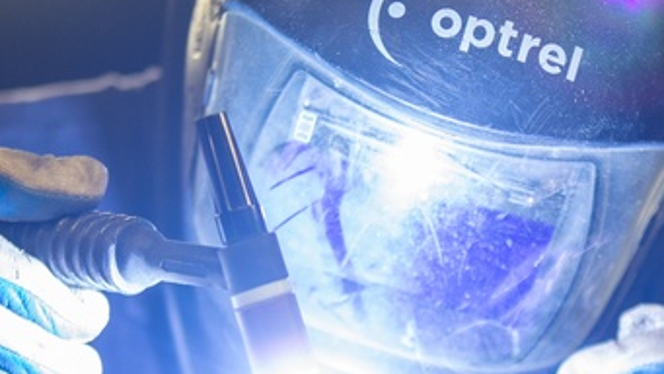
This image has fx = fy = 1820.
Operator: the depth at the welding helmet near (472, 26) in m? Round it. Number only.
Robot: 0.76
Operator: Need the farther of the welding torch and the helmet lens from the camera.
Robot: helmet lens
Operator: Measure the helmet lens for me, longest side. Report lengths in m. Round it. Number only.
Robot: 0.19
